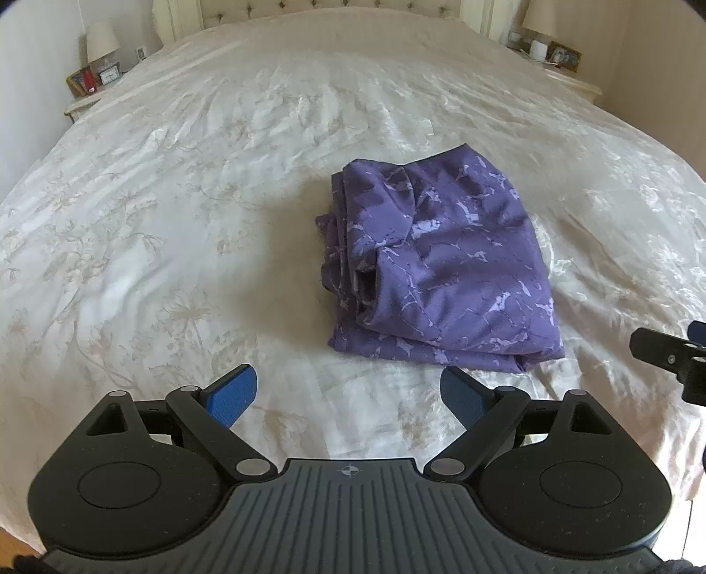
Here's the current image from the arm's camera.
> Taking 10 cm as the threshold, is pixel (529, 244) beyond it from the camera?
Yes.
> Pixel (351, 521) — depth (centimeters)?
It's 4.8 cm away.
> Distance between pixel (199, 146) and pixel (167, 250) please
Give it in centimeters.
Straight line: 26.5 cm.
